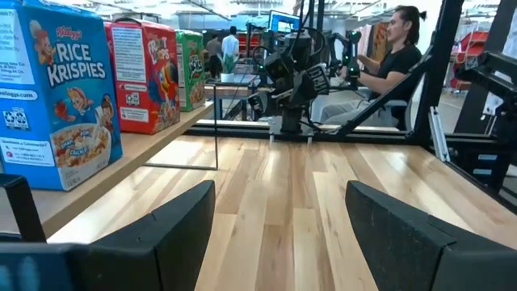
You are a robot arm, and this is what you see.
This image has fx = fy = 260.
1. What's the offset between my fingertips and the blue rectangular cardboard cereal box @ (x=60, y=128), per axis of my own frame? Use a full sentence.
The three-part move needed to put the fingertips on the blue rectangular cardboard cereal box @ (x=60, y=128) is 14.5 centimeters to the left, 0.8 centimeters up and 7.1 centimeters forward.
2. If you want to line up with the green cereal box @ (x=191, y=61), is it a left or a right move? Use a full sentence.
To center on the green cereal box @ (x=191, y=61), the arm must translate left.
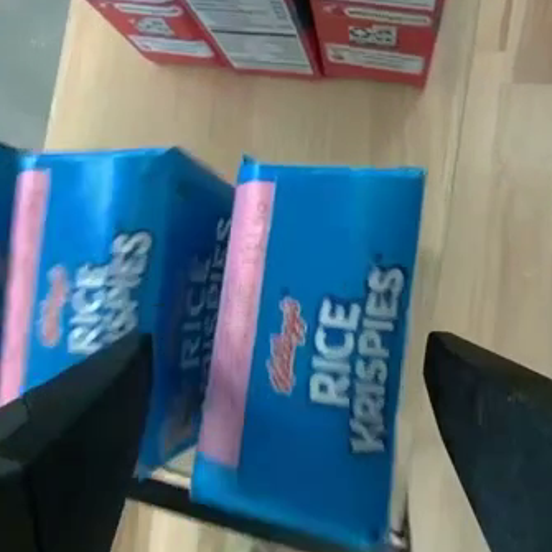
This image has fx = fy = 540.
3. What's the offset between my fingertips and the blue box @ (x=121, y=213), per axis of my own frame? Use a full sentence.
The three-part move needed to put the fingertips on the blue box @ (x=121, y=213) is 3.7 centimeters to the left, 2.7 centimeters up and 1.4 centimeters forward.
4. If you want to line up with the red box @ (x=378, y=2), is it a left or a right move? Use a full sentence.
To center on the red box @ (x=378, y=2), the arm must translate right.
